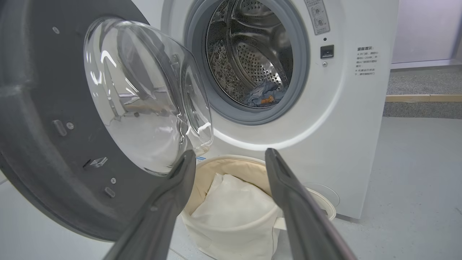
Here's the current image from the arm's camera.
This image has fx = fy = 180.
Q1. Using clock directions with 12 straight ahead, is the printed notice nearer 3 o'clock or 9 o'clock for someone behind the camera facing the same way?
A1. 3 o'clock.

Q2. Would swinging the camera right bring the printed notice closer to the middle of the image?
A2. Yes.

